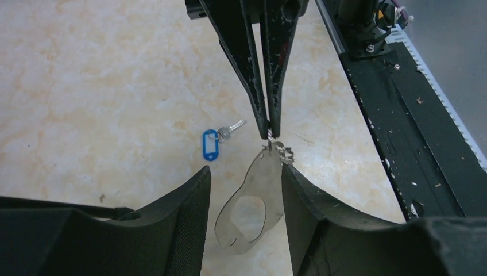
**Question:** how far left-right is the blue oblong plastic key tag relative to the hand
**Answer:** Seen from the wrist camera, the blue oblong plastic key tag is offset from the fingertips by 55 mm to the left.

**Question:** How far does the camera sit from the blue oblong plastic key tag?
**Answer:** The distance between the lens and the blue oblong plastic key tag is 365 mm.

